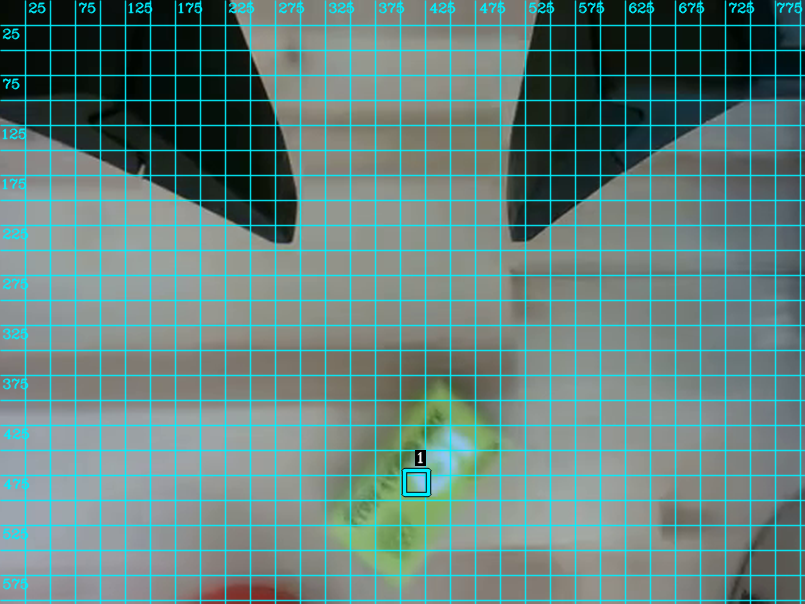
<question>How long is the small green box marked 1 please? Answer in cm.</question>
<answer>5.4</answer>
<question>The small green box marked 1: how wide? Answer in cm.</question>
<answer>2.8</answer>
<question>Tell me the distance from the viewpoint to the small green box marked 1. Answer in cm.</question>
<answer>16.0</answer>
